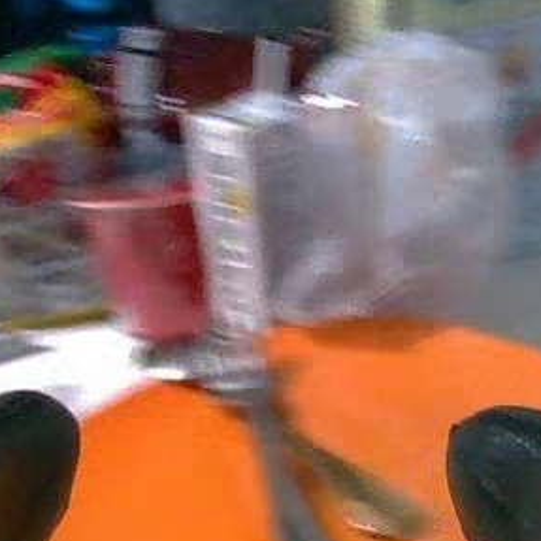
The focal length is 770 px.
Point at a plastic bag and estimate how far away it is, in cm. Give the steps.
Position in the image: (400, 221)
Opposite edges: (383, 32), (394, 311)
Apparent size = √((394 − 383)² + (311 − 32)²) = 279 px
Real size ≈ 11.8 cm
Distance from the camera = focal length × real size / apparent size = 770 × 11.8 / 279 = 32.6 cm
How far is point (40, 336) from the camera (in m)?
0.48
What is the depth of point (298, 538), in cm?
22.7
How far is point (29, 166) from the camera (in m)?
0.46
